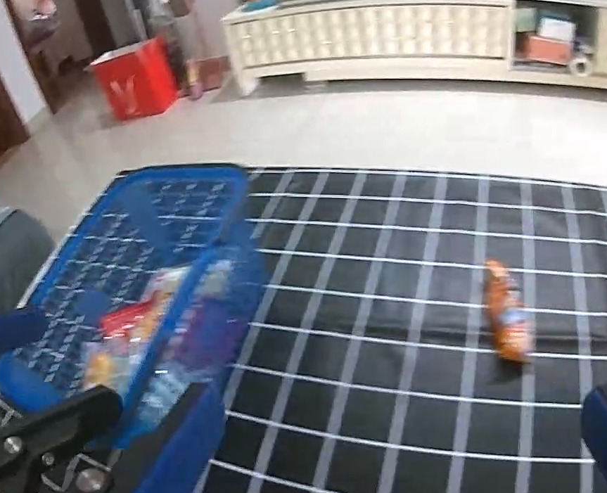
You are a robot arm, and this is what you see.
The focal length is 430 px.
[request] How much distance separates the camera from the point at (271, 14)? Measure in meters.
[reply] 1.56 meters
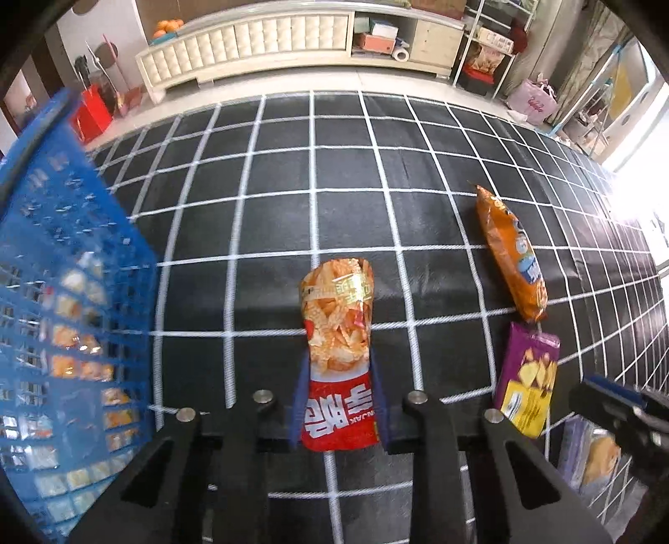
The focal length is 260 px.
[request] How much distance separates the camera from the point at (292, 494)? Measure in meters.
[reply] 0.11 meters
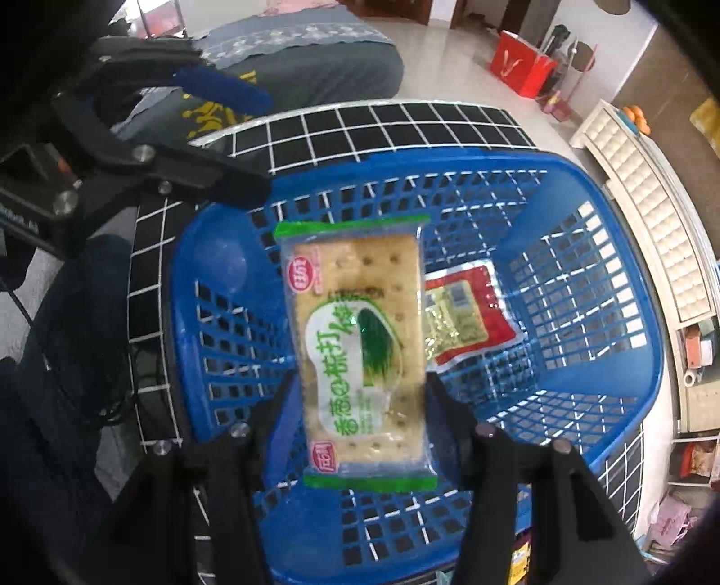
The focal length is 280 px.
[request] How much distance separates the camera from the point at (215, 434)? Measure in meters.
[reply] 0.08 meters
